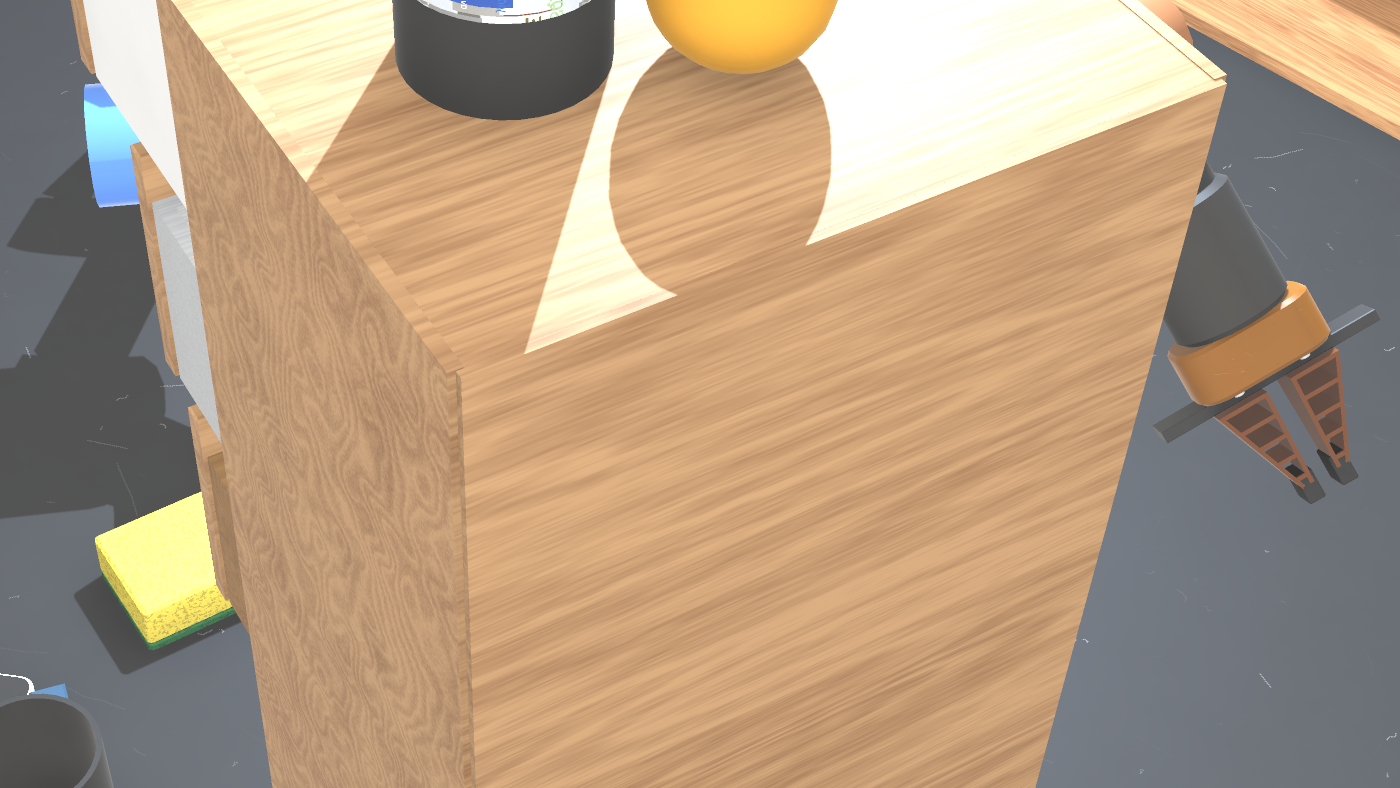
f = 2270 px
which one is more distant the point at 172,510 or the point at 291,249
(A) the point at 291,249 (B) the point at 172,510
(B) the point at 172,510
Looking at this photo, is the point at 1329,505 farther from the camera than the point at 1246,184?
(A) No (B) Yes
(A) No
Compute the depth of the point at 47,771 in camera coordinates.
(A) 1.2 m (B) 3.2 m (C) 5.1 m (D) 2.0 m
(A) 1.2 m
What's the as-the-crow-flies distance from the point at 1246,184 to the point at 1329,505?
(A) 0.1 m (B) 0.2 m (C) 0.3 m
(C) 0.3 m
